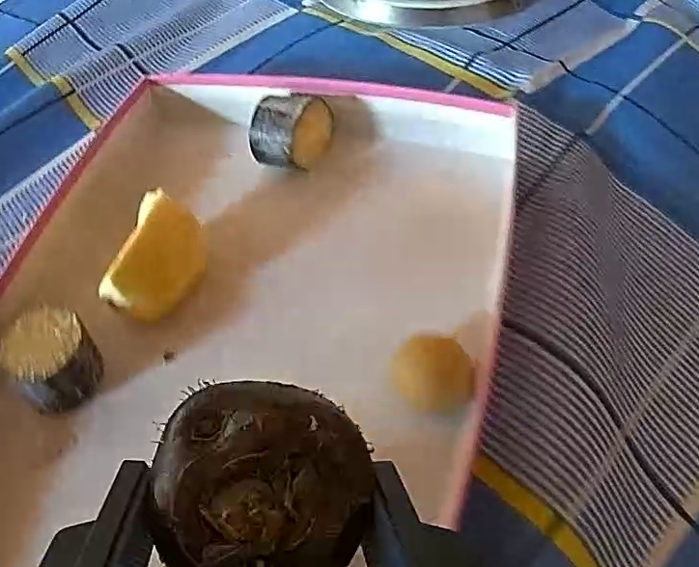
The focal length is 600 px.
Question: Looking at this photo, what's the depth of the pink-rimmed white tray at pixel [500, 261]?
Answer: The pink-rimmed white tray at pixel [500, 261] sits about 19.7 centimeters away.

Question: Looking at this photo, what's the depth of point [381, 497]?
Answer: Point [381, 497] sits about 10.4 centimeters away.

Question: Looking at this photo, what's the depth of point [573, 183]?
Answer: Point [573, 183] sits about 24.9 centimeters away.

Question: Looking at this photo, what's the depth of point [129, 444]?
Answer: Point [129, 444] sits about 19.6 centimeters away.

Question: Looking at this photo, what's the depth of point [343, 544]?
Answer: Point [343, 544] sits about 10.0 centimeters away.

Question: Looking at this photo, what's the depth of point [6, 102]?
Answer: Point [6, 102] sits about 33.8 centimeters away.

